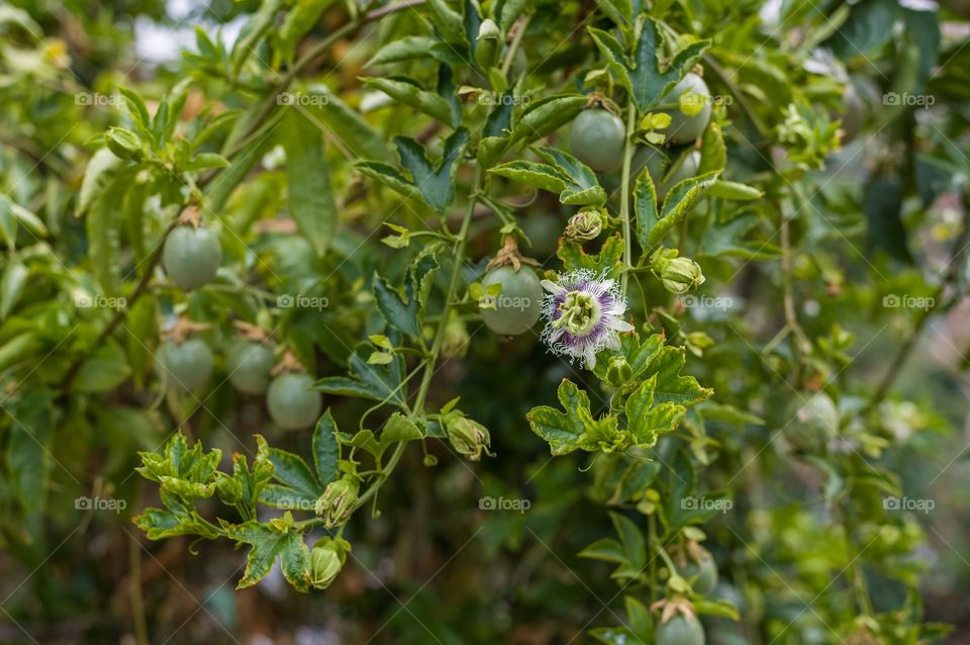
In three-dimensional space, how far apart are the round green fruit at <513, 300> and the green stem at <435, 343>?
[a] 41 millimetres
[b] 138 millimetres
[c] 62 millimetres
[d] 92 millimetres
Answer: c
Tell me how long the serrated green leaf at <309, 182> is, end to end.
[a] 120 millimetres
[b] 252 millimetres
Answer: a
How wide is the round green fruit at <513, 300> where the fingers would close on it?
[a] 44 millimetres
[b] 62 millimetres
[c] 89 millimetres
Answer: a
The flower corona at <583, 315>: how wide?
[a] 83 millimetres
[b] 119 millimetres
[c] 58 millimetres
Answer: c
